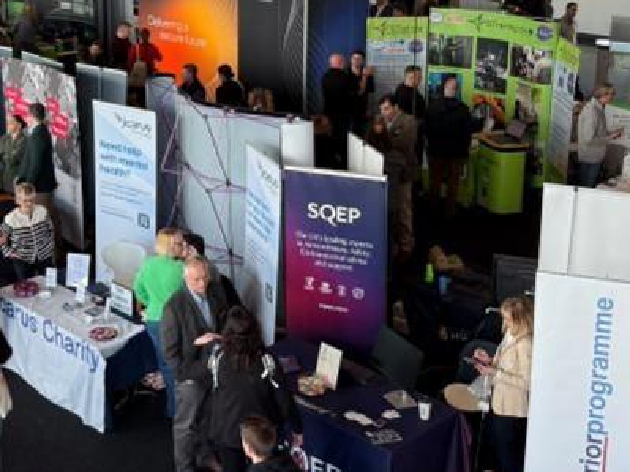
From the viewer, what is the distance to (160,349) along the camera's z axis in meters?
6.74

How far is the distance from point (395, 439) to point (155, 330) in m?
1.69

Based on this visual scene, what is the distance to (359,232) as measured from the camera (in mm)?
6924

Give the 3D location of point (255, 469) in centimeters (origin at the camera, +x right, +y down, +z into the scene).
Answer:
(-24, 91, 462)

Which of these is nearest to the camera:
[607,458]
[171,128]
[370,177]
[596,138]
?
[607,458]

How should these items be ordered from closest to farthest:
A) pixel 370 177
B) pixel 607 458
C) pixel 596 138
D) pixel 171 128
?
pixel 607 458
pixel 370 177
pixel 171 128
pixel 596 138

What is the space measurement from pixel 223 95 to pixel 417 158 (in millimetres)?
1814

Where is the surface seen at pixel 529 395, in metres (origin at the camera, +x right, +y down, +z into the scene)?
(1.00, 0.76, 5.78)

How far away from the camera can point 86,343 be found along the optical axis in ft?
22.1

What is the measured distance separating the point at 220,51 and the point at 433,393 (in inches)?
221

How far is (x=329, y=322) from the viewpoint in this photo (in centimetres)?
722

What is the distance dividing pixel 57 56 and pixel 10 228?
6127 mm

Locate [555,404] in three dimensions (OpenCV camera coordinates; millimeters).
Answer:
(1088, 777, 5609)

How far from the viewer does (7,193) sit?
912 centimetres

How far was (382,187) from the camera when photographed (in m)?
6.70

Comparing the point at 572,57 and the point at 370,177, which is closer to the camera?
the point at 370,177

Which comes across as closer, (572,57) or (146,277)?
(146,277)

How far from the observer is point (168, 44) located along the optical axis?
12.2m

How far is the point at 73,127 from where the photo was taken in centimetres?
902

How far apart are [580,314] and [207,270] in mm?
1890

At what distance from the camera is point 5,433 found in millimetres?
6843

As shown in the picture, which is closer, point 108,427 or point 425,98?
point 108,427

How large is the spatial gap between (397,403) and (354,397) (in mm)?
220
